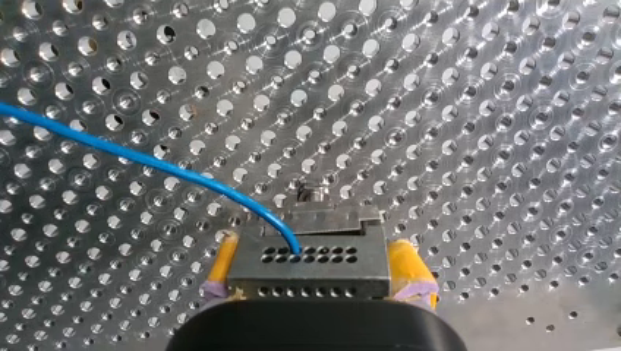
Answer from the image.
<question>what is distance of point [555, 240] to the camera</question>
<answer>Looks like 276 millimetres.</answer>
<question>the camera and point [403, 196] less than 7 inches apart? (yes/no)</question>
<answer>no</answer>
